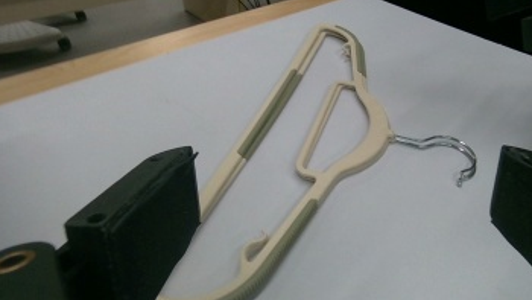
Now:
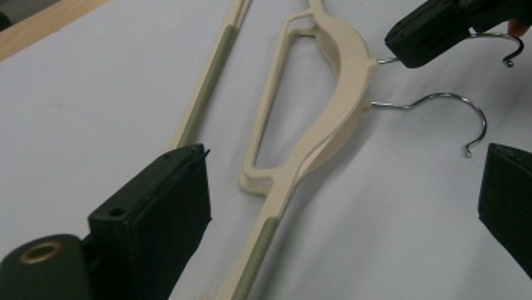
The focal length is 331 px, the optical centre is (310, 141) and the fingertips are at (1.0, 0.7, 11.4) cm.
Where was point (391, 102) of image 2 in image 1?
[410, 139]
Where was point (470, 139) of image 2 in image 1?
[463, 175]
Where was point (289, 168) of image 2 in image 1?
[328, 175]
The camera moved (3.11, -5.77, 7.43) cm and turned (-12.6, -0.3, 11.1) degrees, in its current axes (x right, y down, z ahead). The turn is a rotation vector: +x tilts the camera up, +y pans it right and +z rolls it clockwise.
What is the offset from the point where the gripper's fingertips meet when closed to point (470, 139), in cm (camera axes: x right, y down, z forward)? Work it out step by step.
In image 1: (463, 175)
Lens distortion: small
Without the rotation = (463, 175) rotated by (12.6, 0.3, -11.1) degrees = (464, 72)
Disparity in y = 72 - 139 = -67 px
Pixels from centre = 72 - 141 = -69 px
Depth = (focal length × move down - pixels from centre × move ahead) / disparity = (331 × (-5.77) - (-69) × 7.43) / (-67) = (-1909.87 - (-512.67)) / (-67) = -1397.2 / (-67) = 20.9 cm
Right of the camera = (x - centre x) × depth / focal length = (470 - 310) × 20.9 / 331 = 10.1 cm
Down from the camera = (y - centre y) × depth / focal length = (139 - 141) × 20.9 / 331 = -0.1 cm
From the fingertips = (right, down, depth) - fingertips = (10.1, -0.1, 20.9) - (1.0, 0.7, 11.4) = (9.1, -0.8, 9.5) cm
If I closed now, would that point be between the fingertips? no
